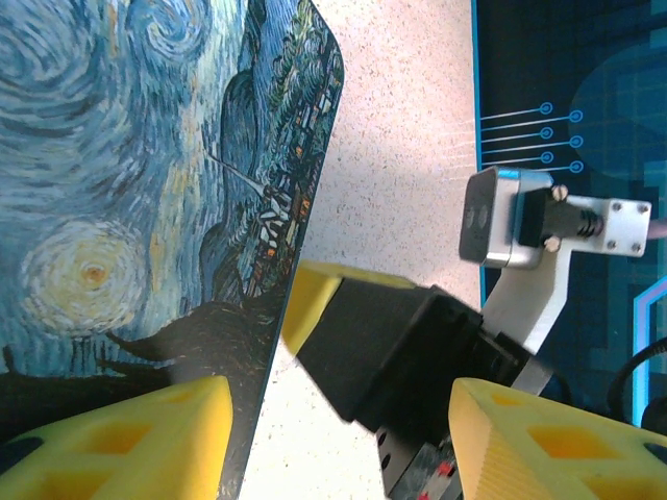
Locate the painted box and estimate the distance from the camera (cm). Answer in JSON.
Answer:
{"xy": [126, 156], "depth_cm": 8.5}

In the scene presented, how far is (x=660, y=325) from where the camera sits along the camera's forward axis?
565 millimetres

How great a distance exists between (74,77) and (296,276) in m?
0.103

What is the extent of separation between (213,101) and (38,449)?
82 mm

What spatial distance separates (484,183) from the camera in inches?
6.96

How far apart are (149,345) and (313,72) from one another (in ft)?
0.335

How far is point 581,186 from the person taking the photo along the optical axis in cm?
59.9

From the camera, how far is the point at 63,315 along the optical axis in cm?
7.5

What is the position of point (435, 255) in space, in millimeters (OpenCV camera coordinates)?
(115, 7, 459)

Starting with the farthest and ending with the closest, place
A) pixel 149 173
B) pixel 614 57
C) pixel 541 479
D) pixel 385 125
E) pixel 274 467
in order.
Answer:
pixel 614 57
pixel 385 125
pixel 274 467
pixel 149 173
pixel 541 479

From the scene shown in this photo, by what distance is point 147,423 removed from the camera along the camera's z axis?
69 mm

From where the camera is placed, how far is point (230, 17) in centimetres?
10.8

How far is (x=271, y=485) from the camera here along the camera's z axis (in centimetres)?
23.2

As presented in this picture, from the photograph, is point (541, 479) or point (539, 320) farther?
point (539, 320)

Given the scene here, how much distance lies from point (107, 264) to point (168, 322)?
0.065ft

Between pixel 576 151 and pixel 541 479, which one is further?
pixel 576 151

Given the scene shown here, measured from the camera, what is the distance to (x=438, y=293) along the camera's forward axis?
15.8 centimetres

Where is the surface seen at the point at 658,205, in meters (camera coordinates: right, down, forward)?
(0.447, -0.060, 0.552)
